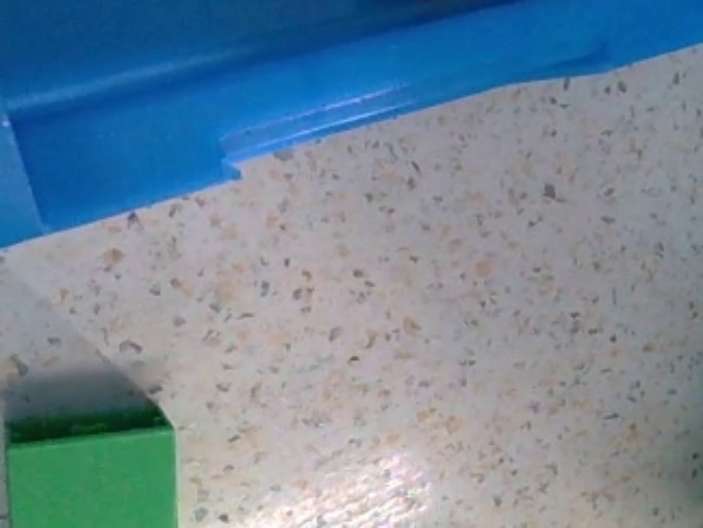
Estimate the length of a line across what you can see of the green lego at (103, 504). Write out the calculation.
Physical size: about 3.1 cm
Endpoints: (10, 512), (175, 499)
Apparent size = sqrt((175 - 10)^2 + (512 - 499)^2) = 166 px
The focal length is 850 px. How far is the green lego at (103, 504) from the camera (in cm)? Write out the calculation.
Depth = focal length * physical size / apparent size = 850 * 3.1 / 166 = 15.9 cm
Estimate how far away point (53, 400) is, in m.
0.173
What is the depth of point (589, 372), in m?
0.234
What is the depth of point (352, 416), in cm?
20.4
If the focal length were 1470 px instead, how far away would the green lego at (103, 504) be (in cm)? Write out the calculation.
Depth = focal length * physical size / apparent size = 1470 * 3.1 / 166 = 27.5 cm
